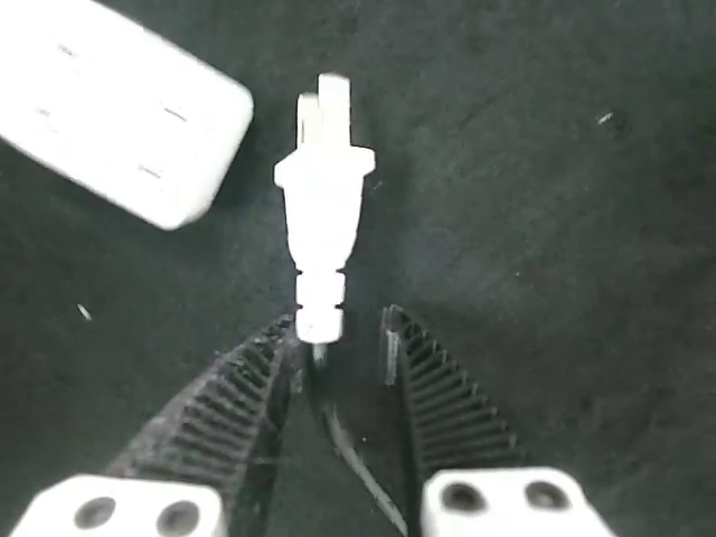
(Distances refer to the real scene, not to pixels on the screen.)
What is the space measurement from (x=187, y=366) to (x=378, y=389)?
0.050 metres

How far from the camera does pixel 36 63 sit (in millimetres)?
93

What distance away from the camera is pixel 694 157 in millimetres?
116

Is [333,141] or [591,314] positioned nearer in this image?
[333,141]

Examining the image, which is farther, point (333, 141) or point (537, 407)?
point (537, 407)

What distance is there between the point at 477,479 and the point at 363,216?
6.3 cm

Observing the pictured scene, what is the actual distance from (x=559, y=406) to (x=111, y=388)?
0.384 feet

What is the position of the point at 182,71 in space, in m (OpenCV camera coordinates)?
(-0.031, -0.035, 0.094)

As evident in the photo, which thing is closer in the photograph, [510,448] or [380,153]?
[510,448]

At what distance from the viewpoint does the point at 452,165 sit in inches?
4.59

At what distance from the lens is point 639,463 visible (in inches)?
5.43

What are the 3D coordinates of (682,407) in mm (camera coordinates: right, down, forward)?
(87, 39, 134)

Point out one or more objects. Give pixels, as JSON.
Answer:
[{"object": "plug", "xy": [322, 201]}]

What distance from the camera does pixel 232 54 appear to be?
11.0cm

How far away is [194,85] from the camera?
94 mm

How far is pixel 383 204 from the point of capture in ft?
0.391

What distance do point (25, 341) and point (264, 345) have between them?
0.065 m

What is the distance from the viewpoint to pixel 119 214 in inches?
4.71
